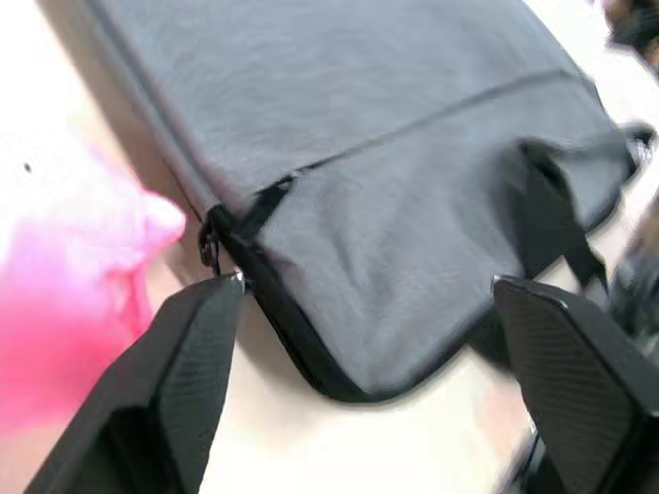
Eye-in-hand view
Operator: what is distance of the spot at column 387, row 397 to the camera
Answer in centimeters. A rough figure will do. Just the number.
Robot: 13
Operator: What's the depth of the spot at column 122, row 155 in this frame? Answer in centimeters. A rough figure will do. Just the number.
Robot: 17
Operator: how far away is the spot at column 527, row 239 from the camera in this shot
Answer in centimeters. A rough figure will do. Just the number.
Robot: 19
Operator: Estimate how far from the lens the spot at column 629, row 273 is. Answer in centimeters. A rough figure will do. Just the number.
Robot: 31
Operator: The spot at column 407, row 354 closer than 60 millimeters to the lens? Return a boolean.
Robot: False
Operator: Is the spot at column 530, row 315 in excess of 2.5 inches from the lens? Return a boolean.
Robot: True
